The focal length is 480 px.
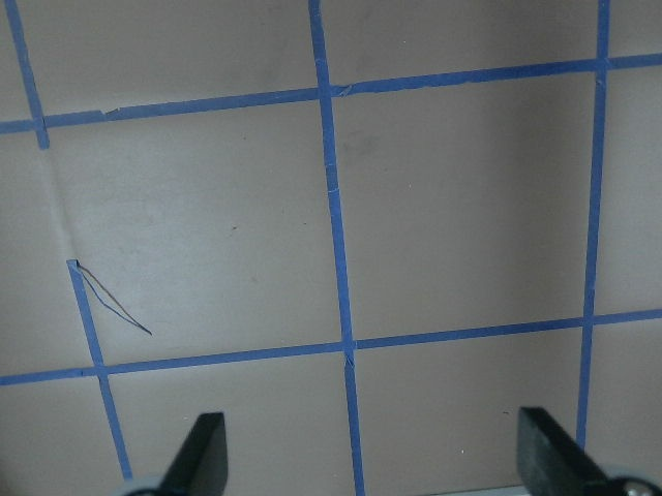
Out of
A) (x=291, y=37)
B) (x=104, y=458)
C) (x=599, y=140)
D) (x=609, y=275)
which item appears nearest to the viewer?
(x=291, y=37)

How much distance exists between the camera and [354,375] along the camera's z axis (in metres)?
0.485

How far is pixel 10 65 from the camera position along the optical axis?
1.300ft

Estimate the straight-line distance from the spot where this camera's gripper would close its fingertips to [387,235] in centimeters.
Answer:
29.6

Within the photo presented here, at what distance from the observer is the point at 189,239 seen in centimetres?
44.1

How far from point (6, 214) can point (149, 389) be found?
210mm

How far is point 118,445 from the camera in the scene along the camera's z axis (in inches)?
19.67

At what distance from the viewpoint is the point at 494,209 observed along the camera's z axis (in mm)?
441

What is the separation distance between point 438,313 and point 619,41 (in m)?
0.284

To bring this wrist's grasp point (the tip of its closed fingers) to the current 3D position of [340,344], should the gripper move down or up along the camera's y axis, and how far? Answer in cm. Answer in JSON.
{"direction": "down", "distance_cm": 3.8}

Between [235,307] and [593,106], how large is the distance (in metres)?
0.370

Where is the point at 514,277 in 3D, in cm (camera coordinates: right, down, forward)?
(17.3, 2.8, 46.0)

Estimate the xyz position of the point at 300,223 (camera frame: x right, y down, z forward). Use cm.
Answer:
(-3.0, -2.2, 44.0)

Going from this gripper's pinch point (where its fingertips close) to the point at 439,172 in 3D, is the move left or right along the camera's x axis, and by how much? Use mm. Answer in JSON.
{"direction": "right", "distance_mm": 83}

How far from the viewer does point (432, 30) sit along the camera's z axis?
39.8cm

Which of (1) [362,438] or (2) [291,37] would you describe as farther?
(1) [362,438]

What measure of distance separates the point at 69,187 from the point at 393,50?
1.002ft

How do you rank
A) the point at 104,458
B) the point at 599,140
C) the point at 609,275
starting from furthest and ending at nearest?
the point at 104,458 → the point at 609,275 → the point at 599,140

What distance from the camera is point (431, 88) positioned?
1.349 feet

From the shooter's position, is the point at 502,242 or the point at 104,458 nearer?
the point at 502,242

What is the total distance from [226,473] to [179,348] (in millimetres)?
347

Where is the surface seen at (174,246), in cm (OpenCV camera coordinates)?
(-14.6, -0.1, 44.2)

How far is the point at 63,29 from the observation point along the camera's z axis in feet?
1.280

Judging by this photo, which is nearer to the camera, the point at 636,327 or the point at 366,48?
the point at 366,48

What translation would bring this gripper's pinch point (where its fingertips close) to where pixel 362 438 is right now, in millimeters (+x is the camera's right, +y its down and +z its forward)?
(19, 143, 345)

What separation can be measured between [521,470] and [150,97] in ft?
1.277

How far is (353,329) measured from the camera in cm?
47.0
